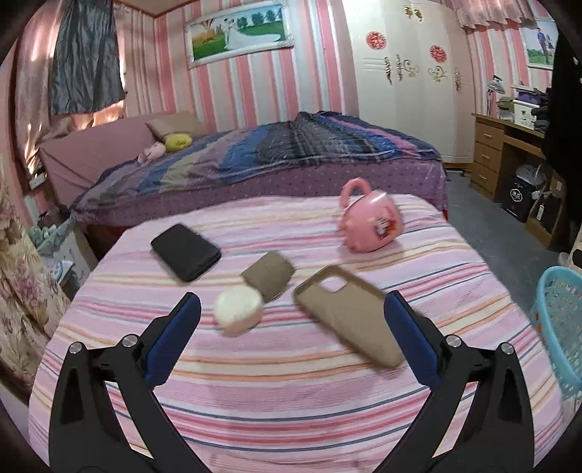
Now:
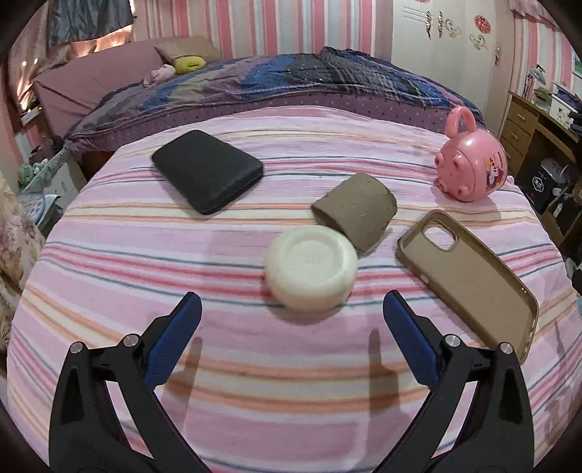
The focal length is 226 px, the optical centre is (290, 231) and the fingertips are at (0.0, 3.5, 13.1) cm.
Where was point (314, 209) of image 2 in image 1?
[243, 276]
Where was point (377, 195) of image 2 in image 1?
[278, 264]
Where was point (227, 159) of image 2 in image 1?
[198, 247]
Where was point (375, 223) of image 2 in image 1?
[277, 281]
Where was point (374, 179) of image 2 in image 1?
[278, 254]
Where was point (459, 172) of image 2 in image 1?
[351, 233]
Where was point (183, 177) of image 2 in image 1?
[172, 258]
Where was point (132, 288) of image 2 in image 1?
[143, 323]
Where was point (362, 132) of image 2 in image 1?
[291, 214]
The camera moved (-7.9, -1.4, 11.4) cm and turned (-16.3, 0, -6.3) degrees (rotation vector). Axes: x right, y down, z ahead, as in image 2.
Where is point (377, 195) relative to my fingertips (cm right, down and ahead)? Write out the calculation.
In image 1: (278, 264)
Lens distortion: small
Corrected for the turn = (278, 264) rotated by (16.3, 0, 6.3) degrees = (278, 198)
Shift in x = 278 - 377 = -99 px
Pixels from centre = 278 - 290 = -12 px
Depth = (focal length * move right - pixels from centre * move ahead) / shift = (226 * (-7.9) - (-12) * 11.4) / (-99) = (-1785.4 - (-136.8)) / (-99) = -1648.6 / (-99) = 16.7 cm
Right of the camera: about 6.8 cm
Down from the camera: about -2.8 cm
Offset = (right, down, depth) - fingertips = (6.8, -2.8, 16.7) - (0.0, 3.5, 13.1) = (6.8, -6.3, 3.6) cm
Between the fingers? no
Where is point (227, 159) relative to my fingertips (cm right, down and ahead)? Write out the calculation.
In image 1: (198, 247)
Lens distortion: too large to triangulate
Estimated depth: about 21.7 cm
Right of the camera: about -6.5 cm
Down from the camera: about -7.4 cm
Offset = (right, down, depth) - fingertips = (-6.5, -7.4, 21.7) - (0.0, 3.5, 13.1) = (-6.5, -10.9, 8.6) cm
Between the fingers? no
